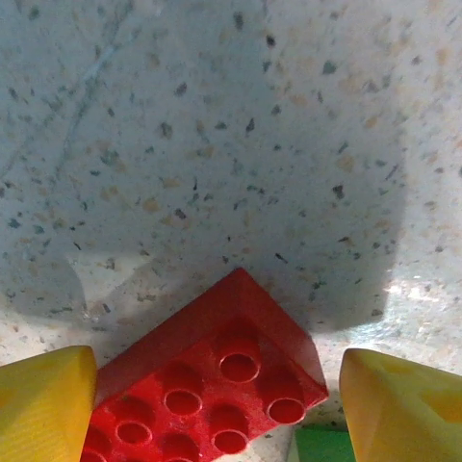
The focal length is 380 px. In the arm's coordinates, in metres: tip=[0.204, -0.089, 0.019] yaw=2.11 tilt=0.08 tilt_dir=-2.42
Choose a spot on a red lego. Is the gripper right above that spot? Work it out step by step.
Red lego: at (212, 385)
Where the gripper would land: (216, 368)
Offset right in the picture ≈ -0.001 m
Offset up in the picture ≈ 0.002 m
Picture right, in the arm's axes = (cos(yaw), sin(yaw)) = (cos(2.11), sin(2.11)) = (-0.513, 0.858)
Picture up, in the arm's axes = (-sin(yaw), cos(yaw)) = (-0.858, -0.513)
Move = offset right · picture right + offset up · picture up = -0.001 · (-0.513, 0.858) + 0.002 · (-0.858, -0.513) = (-0.001, -0.002) m
Target = tip + move = (0.204, -0.089) + (-0.001, -0.002) = (0.203, -0.091) m
Length of the move = √((-0.001)² + (-0.002)²) = 0.002 m
Lined up (within 0.02 m)? 0.002 < 0.02, so yes
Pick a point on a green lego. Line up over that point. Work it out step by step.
Green lego: at (322, 445)
Where the gripper would land: (216, 368)
Offset right in the picture ≈ 0.030 m
Offset up in the picture ≈ -0.031 m
Picture right, in the arm's axes = (cos(yaw), sin(yaw)) = (cos(2.11), sin(2.11)) = (-0.513, 0.858)
Picture up, in the arm's axes = (-sin(yaw), cos(yaw)) = (-0.858, -0.513)
Move = offset right · picture right + offset up · picture up = 0.030 · (-0.513, 0.858) + (-0.031) · (-0.858, -0.513) = (0.011, 0.042) m
Target = tip + move = (0.204, -0.089) + (0.011, 0.042) = (0.215, -0.047) m
Length of the move = √(0.011² + 0.042²) = 0.043 m
Already lined up (within 0.02 m)? 0.043 ≥ 0.02, so no
